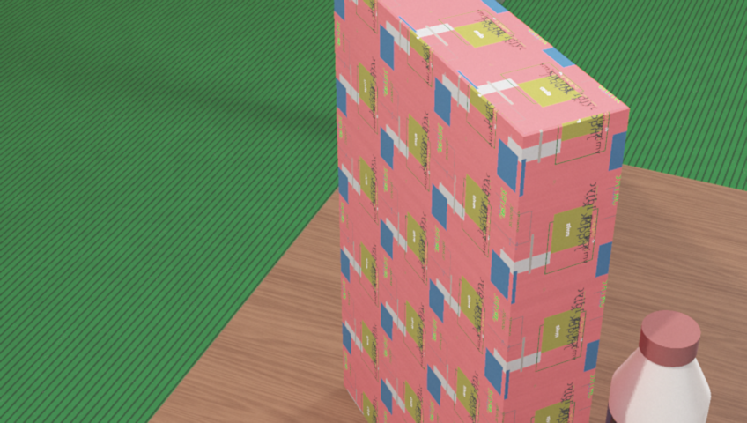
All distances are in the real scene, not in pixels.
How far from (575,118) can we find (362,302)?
259mm

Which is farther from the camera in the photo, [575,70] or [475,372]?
[475,372]

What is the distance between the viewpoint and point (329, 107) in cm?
276.8

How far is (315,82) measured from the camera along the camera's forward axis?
2857 mm

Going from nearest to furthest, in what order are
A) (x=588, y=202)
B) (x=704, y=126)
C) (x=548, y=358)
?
(x=588, y=202) → (x=548, y=358) → (x=704, y=126)

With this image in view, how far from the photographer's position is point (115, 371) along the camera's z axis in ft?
6.821

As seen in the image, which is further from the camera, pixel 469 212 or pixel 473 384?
pixel 473 384

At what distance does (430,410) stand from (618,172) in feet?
0.665

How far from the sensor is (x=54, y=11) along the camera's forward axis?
315.2cm

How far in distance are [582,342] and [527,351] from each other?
0.031 m

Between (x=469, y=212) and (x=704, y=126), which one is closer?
(x=469, y=212)

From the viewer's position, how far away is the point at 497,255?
55.9cm

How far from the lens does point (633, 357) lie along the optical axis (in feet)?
2.194

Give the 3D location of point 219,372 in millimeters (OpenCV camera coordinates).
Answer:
(-101, 106, 832)

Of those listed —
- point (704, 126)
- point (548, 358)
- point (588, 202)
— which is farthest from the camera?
point (704, 126)

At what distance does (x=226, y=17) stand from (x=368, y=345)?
246.2cm

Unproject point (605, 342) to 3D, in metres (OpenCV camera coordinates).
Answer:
(0.157, 0.088, 0.854)

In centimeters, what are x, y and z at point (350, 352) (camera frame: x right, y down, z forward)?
(-1.5, 8.8, 79.0)

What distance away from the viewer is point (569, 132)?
1.701ft

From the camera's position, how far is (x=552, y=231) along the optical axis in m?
0.545

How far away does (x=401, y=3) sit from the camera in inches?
23.82

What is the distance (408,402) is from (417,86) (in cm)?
20.6

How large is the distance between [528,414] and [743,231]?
0.414m
